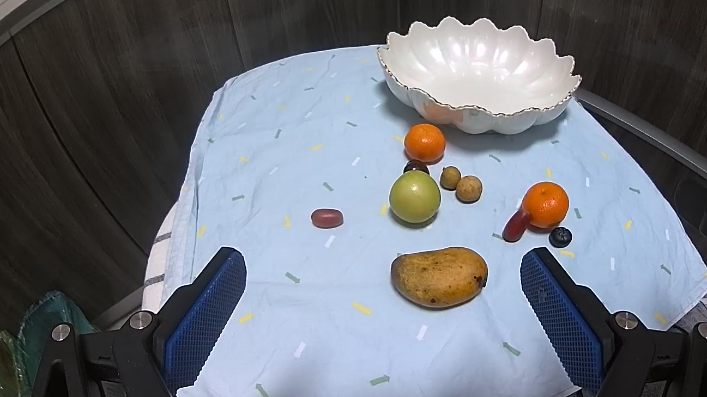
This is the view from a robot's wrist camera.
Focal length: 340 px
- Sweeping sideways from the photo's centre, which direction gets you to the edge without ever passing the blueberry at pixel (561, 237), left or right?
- Left.
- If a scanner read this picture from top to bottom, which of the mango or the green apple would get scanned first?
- The green apple.
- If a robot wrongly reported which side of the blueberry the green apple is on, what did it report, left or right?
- Right.
